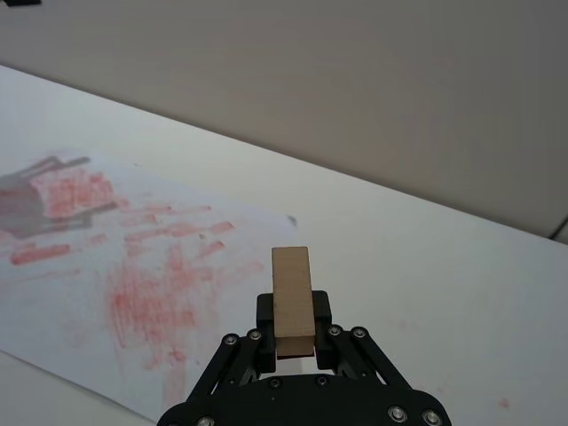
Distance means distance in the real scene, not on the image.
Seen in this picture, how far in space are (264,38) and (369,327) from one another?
1.009 feet

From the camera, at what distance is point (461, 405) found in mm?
232

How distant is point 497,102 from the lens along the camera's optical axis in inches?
12.54

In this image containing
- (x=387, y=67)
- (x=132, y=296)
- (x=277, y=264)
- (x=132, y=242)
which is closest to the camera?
(x=277, y=264)

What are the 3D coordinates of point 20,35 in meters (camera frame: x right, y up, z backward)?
(-0.391, 0.265, -0.518)

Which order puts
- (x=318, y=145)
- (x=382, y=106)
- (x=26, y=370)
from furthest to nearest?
(x=318, y=145) > (x=382, y=106) > (x=26, y=370)

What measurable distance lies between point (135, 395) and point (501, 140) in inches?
14.78

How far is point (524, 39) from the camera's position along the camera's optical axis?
11.16 inches

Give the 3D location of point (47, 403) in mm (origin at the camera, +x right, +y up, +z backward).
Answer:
(-140, -113, -206)

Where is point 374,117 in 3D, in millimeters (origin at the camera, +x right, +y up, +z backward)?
(99, 103, -377)

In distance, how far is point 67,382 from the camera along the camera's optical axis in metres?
0.216

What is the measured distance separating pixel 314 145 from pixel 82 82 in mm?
373

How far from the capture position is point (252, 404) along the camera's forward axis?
10.2 centimetres

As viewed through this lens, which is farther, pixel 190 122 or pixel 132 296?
pixel 190 122

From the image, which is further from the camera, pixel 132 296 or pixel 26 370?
pixel 132 296

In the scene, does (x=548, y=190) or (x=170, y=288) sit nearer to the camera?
(x=170, y=288)

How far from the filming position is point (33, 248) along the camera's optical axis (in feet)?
0.942

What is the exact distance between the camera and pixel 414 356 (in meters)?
0.255

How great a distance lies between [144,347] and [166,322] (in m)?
0.022

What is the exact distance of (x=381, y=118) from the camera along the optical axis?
14.74 inches

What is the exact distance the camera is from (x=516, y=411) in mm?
233

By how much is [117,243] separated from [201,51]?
25.1cm

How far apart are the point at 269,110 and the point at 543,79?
10.74 inches
